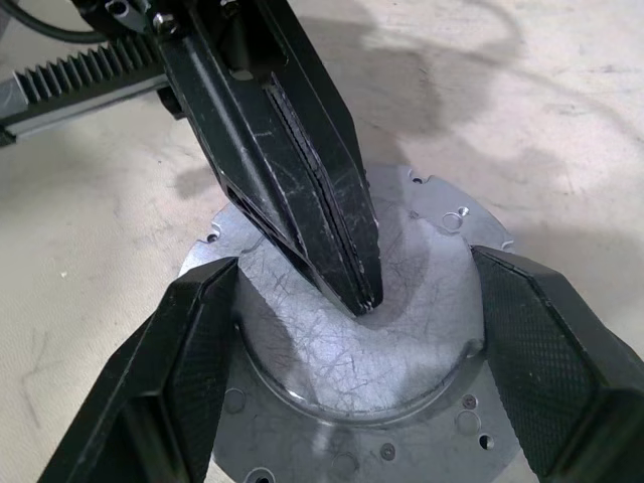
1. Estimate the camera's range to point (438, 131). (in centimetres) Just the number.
15.0
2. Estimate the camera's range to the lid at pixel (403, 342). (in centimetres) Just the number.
9.2
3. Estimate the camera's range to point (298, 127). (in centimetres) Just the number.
8.3
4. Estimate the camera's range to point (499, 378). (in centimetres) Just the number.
8.7
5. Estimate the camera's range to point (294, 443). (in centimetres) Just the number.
8.5
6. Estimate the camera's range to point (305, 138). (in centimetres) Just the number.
8.3
